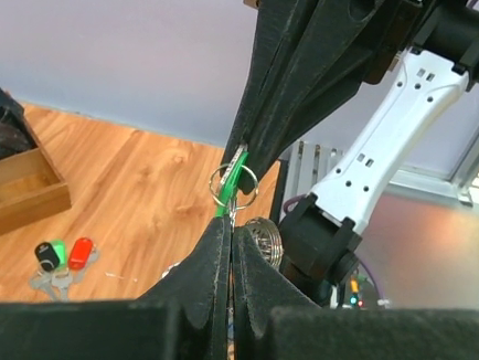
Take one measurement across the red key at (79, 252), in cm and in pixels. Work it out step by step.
Physical span ≈ 4.4 cm
Edges: (72, 270), (86, 239)
Apparent span = √((86 − 72)² + (270 − 239)²) = 34 px
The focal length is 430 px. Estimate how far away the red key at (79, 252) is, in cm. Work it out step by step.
Distance from the camera = focal length × physical span ÷ apparent span = 430 × 4.4 ÷ 34 = 55.6 cm
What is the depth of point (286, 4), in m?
0.15
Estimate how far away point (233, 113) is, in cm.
77.3
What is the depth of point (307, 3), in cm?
14.7
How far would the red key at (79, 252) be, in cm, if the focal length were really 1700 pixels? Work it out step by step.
Distance from the camera = focal length × physical span ÷ apparent span = 1700 × 4.4 ÷ 34 = 220.0 cm
